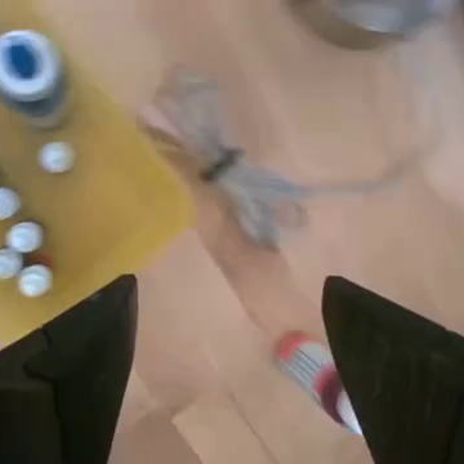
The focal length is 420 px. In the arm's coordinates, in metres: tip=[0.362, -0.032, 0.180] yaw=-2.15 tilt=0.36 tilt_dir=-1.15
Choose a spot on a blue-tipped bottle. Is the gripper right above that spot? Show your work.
Blue-tipped bottle: pixel (23, 62)
Going straight down, the gripper lands at: (160, 241)
Offset right in the picture ≈ -0.070 m
Offset up in the picture ≈ 0.088 m
Picture right, in the arm's axes = (cos(yaw), sin(yaw)) = (cos(-2.15), sin(-2.15)) = (-0.547, -0.837)
Picture up, in the arm's axes = (-sin(yaw), cos(yaw)) = (0.837, -0.547)
Move = offset right * picture right + offset up * picture up = -0.070 * (-0.547, -0.837) + 0.088 * (0.837, -0.547) = (0.112, 0.010) m
Target = tip + move = (0.362, -0.032) + (0.112, 0.010) = (0.474, -0.022) m
Length of the move = sqrt(0.112^2 + 0.010^2) = 0.112 m
Lined up (within 0.02 m)? 0.112 >= 0.02, so no
